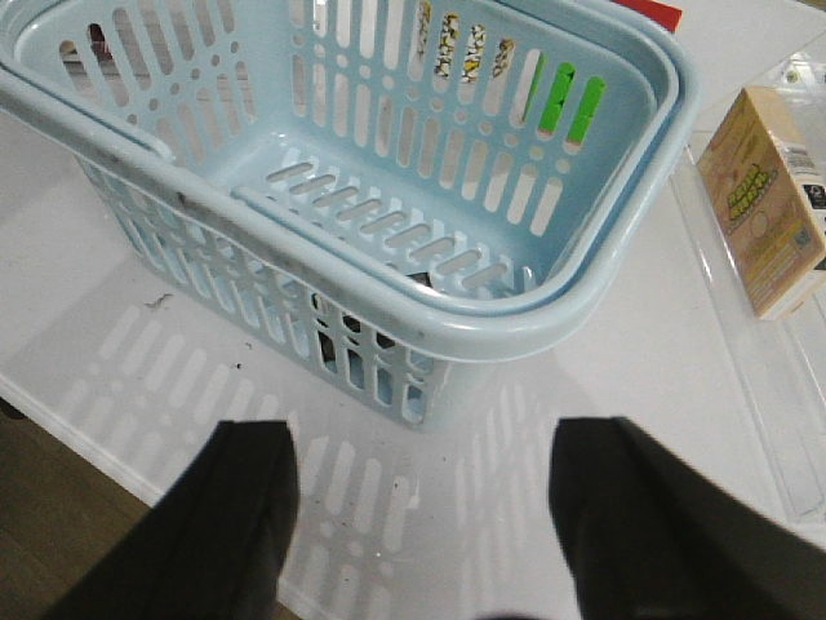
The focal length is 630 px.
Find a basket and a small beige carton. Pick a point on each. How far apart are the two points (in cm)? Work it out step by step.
Basket: at (405, 187), depth ≈ 49.1 cm
Small beige carton: at (762, 177), depth ≈ 45.2 cm
Gap in the image plane ≈ 25.1 cm
Depth gap = 49.1 − 45.2 = 3.9 cm
Distance = √(gap in the image plane² + depth gap²) = √(25.1² + 3.9²) = 25.4 cm
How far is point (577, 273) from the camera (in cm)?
24.2
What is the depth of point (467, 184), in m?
0.472
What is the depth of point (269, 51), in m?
0.458
